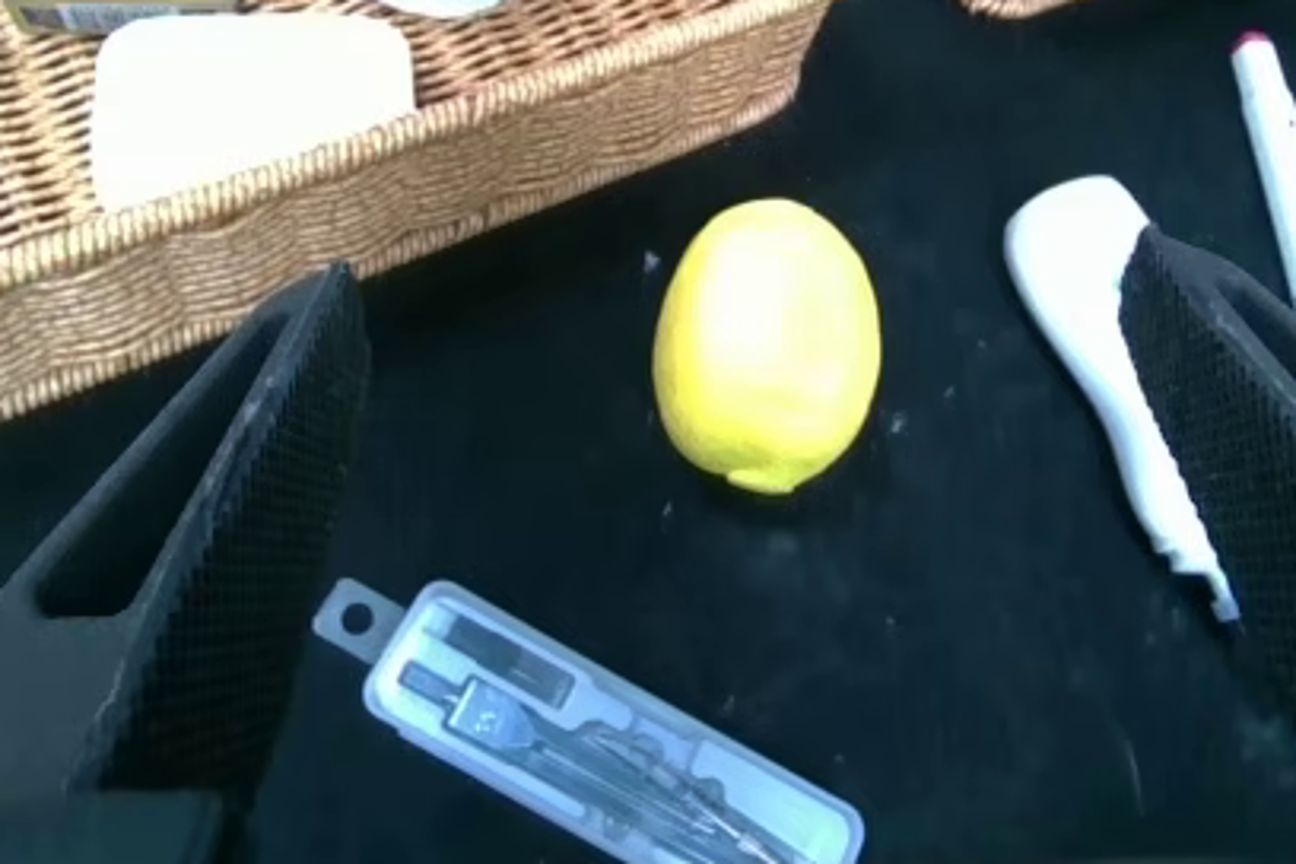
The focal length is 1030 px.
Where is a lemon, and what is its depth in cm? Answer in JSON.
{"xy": [767, 316], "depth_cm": 26.1}
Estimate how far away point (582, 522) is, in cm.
28.4
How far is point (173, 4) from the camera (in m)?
0.30
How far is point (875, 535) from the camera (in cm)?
30.0
